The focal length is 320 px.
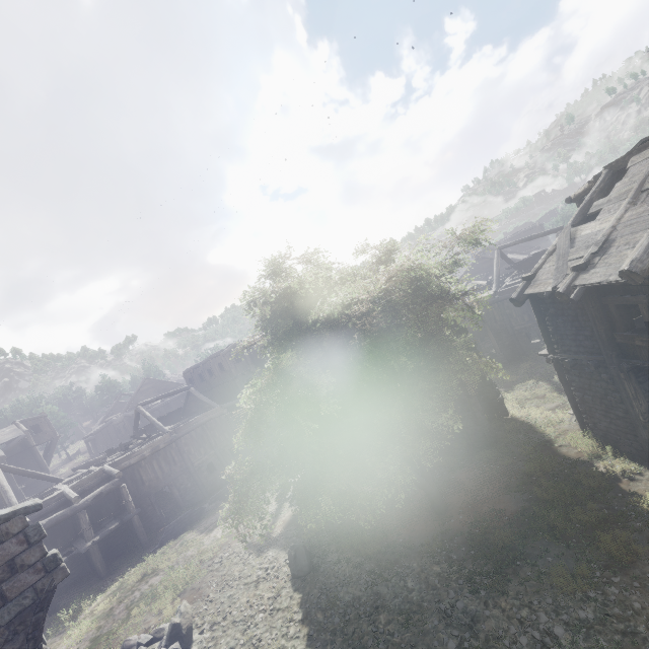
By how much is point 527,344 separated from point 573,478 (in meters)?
16.7

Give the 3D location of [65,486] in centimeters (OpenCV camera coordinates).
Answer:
(-1764, 1101, 2209)

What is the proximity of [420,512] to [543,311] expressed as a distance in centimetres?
938

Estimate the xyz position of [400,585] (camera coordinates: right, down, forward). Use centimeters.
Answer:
(235, 813, 1010)

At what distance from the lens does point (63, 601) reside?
58.0 ft

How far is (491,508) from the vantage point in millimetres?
11758

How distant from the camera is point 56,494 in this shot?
20.1 meters

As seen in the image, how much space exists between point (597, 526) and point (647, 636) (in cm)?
303

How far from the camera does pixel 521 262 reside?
31125 millimetres

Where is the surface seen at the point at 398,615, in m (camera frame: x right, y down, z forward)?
(2.08, 8.23, 9.20)

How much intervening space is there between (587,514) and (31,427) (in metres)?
49.7

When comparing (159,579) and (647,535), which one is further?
(159,579)

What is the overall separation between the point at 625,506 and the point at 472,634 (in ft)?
19.6

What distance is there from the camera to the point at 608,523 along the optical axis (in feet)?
30.3

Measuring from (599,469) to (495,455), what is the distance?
385cm

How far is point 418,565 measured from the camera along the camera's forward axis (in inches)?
416

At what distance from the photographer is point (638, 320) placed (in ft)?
41.5

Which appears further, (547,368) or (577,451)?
(547,368)

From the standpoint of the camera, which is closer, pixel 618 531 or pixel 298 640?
pixel 618 531

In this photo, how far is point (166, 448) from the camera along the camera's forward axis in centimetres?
2505

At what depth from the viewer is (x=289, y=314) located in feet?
33.0

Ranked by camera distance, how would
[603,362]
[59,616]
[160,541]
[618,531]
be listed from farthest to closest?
1. [160,541]
2. [59,616]
3. [603,362]
4. [618,531]

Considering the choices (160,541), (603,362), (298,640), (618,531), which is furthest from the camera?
(160,541)
